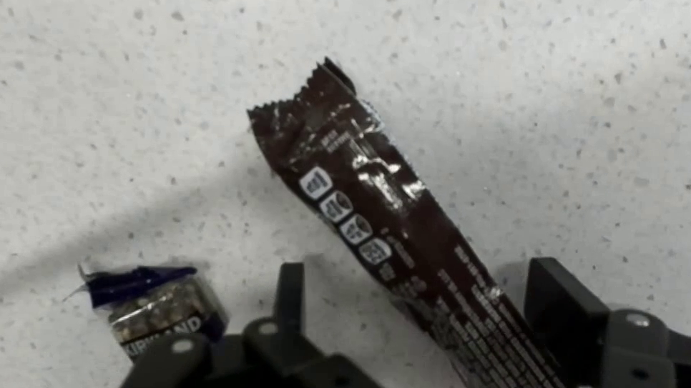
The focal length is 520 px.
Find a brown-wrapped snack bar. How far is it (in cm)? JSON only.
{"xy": [330, 152], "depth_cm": 14.1}
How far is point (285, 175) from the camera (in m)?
0.147
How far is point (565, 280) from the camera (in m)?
0.145
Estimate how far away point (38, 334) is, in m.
0.200
